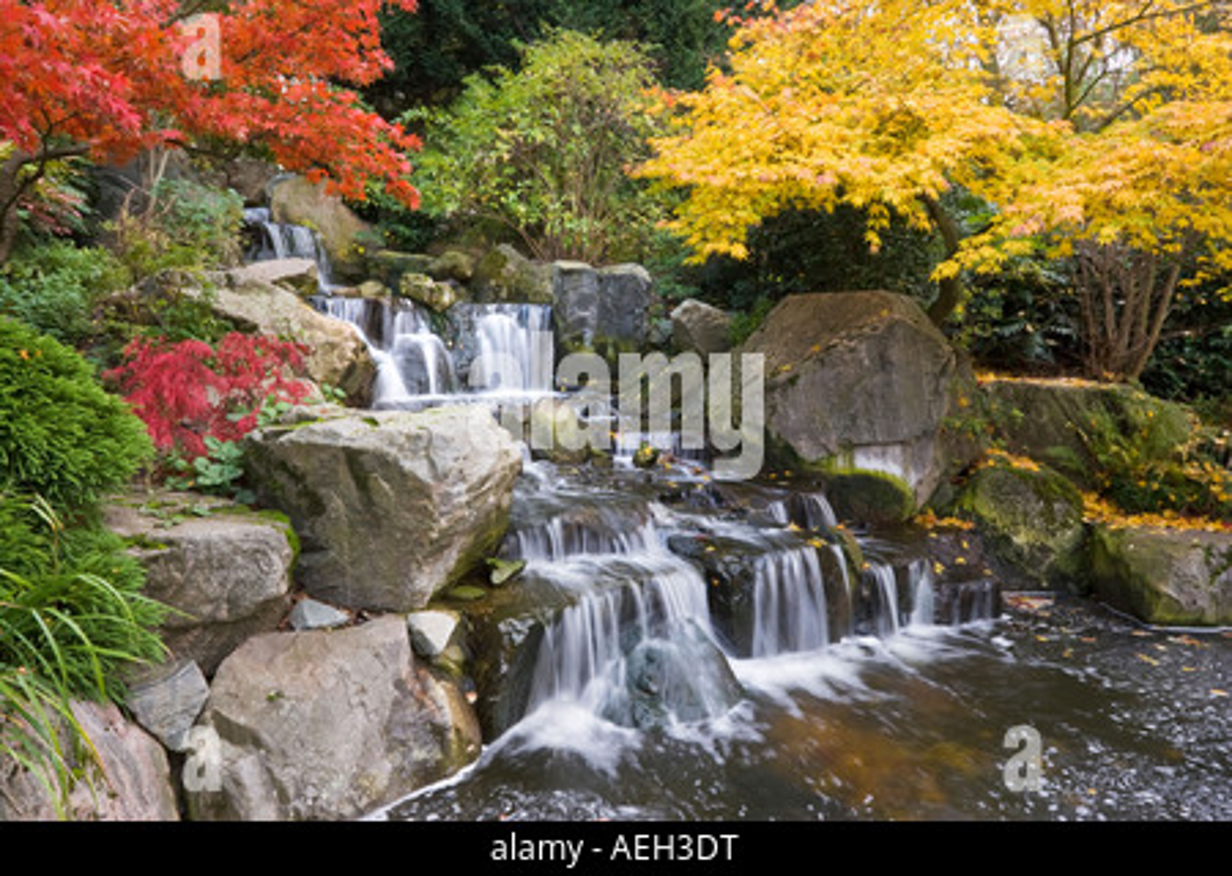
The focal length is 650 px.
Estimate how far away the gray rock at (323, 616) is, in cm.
392.9
